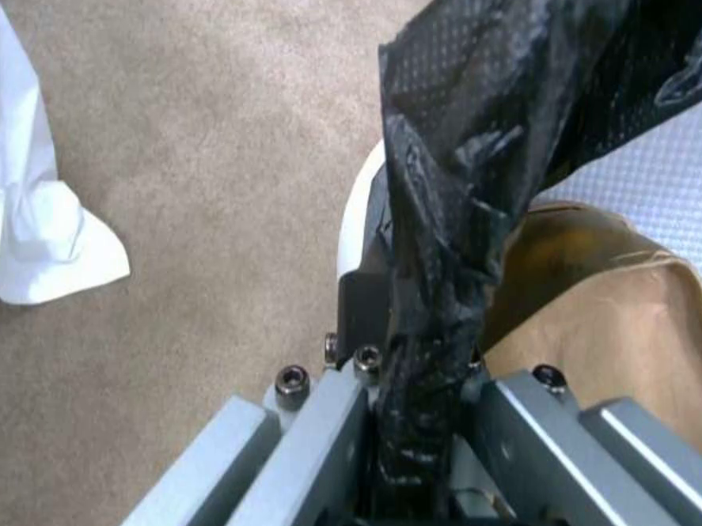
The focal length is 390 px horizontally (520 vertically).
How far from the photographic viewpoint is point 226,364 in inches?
19.30

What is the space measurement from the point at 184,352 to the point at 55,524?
0.169 meters

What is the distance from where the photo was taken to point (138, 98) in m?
0.593

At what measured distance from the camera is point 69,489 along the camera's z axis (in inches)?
15.14

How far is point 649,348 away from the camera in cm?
13.9

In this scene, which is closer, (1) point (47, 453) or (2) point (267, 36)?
(1) point (47, 453)

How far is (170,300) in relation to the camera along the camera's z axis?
0.494m

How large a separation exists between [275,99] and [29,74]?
0.368 metres

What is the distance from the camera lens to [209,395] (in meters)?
0.468

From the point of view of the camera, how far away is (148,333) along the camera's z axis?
0.469m

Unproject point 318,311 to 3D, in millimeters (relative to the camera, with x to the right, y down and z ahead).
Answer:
(-48, 53, 572)

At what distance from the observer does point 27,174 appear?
0.426 m

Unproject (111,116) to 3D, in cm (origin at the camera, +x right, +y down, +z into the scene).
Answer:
(-34.7, -15.9, 56.3)

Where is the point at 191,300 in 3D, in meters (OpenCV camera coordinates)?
(-0.206, 0.037, 0.504)

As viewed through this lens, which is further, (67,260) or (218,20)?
(218,20)

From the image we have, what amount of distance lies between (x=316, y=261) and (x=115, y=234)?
0.272 meters

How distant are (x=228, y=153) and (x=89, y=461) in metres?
0.367

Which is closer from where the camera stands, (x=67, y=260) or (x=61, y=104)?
(x=67, y=260)

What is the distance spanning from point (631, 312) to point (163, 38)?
0.735 metres

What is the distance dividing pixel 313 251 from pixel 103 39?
41.4cm

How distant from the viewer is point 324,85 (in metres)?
0.782

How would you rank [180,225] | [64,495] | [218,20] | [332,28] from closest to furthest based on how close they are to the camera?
[64,495] → [180,225] → [218,20] → [332,28]

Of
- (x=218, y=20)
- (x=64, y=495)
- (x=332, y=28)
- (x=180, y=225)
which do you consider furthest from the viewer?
(x=332, y=28)
